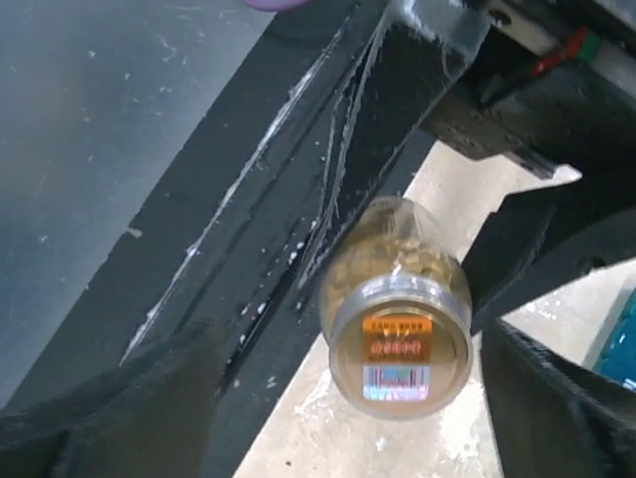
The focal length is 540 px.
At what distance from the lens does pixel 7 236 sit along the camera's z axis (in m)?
0.390

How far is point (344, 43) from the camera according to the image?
0.400 meters

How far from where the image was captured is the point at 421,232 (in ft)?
0.613

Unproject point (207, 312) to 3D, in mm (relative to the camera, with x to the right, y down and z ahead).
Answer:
(-74, 49, 367)

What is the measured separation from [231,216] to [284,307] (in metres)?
0.072

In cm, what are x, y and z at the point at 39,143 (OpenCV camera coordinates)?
(-19.9, -6.8, 40.3)

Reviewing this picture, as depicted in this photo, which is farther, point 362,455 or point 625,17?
point 362,455

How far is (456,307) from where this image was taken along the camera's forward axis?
147 mm

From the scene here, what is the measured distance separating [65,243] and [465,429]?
298 millimetres

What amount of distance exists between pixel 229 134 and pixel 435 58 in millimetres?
287

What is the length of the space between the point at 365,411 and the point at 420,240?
5.9 cm

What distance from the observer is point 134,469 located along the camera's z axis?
8.9cm

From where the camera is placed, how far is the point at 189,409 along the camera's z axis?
11.8 centimetres

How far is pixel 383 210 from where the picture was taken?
20.1 cm

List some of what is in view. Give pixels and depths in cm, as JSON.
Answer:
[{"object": "lid", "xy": [399, 353], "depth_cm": 14.4}, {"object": "black base rail", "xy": [304, 201], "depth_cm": 37.8}]

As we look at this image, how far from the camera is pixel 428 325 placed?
142 mm

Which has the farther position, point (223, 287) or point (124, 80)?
point (124, 80)
